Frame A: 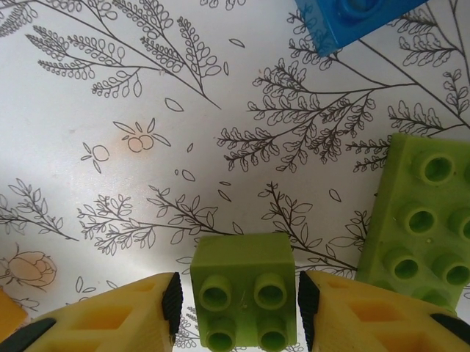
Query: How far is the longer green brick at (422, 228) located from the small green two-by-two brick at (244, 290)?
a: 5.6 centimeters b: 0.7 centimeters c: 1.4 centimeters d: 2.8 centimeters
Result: a
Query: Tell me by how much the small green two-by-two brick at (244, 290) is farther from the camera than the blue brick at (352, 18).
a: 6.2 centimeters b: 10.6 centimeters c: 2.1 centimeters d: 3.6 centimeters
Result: c
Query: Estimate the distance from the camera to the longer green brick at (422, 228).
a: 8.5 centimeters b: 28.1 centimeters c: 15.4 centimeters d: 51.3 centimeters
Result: a
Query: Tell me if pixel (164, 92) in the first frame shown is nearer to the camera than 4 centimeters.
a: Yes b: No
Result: b
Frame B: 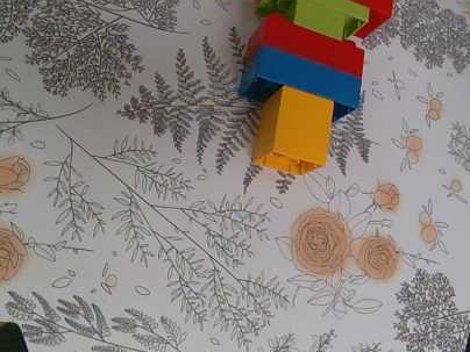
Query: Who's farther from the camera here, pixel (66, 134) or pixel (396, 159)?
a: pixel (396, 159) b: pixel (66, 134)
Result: a
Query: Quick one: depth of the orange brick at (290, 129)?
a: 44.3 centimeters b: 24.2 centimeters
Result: b
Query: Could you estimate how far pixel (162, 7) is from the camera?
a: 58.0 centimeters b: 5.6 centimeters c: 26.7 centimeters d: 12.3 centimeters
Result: c
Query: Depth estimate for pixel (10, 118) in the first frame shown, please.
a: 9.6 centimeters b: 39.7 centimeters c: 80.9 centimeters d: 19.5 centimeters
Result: a
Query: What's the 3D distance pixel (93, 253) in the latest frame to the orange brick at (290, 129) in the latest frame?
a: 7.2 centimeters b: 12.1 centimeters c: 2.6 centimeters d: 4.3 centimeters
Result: b
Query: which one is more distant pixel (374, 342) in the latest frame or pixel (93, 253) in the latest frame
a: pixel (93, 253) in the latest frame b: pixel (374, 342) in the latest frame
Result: b
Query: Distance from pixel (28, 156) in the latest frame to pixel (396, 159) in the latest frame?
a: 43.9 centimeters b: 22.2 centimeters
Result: b
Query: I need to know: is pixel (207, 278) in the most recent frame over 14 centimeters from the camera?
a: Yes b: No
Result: a
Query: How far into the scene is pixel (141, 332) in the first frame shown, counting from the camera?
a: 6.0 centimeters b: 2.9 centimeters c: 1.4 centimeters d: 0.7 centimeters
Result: a
